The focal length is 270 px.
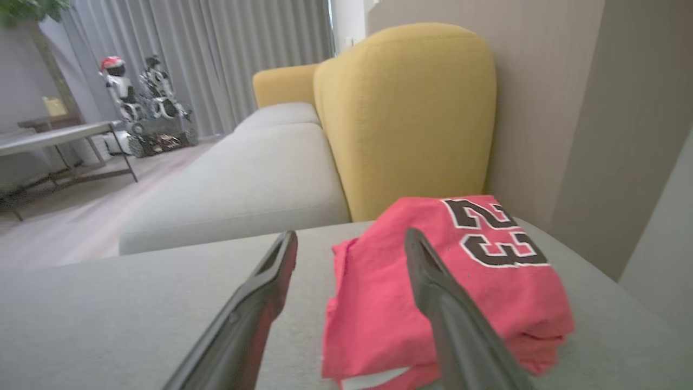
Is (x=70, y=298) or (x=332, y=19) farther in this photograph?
(x=332, y=19)

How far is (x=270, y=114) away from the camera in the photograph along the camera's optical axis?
2030 mm

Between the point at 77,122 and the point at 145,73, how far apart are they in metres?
0.854

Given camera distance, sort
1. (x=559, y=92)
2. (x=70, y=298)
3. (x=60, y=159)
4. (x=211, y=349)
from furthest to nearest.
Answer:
1. (x=60, y=159)
2. (x=559, y=92)
3. (x=70, y=298)
4. (x=211, y=349)

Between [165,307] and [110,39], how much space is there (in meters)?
4.184

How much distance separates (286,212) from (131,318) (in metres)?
0.373

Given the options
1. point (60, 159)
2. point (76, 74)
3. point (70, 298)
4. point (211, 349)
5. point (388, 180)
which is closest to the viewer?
point (211, 349)

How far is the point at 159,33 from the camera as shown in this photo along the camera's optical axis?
116.28 inches

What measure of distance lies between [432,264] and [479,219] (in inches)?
8.22

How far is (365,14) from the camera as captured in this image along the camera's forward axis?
1556 mm

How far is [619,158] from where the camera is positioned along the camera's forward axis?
16.50 inches

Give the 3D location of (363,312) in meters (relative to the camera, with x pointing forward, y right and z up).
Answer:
(0.219, 0.013, -0.078)

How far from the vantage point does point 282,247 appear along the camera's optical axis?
97mm

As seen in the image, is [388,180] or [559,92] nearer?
[559,92]

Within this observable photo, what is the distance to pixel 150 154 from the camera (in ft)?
9.351

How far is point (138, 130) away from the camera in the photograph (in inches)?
109.45

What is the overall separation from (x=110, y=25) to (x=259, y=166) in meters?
3.692

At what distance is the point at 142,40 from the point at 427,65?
3934mm

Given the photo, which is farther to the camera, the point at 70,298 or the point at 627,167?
the point at 627,167

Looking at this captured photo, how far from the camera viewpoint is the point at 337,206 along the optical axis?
2.232 ft

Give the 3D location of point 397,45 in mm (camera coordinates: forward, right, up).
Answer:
(473, 90, 307)

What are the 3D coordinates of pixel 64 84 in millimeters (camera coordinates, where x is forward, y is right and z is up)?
(2498, -2810, 1322)

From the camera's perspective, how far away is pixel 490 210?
0.938 ft
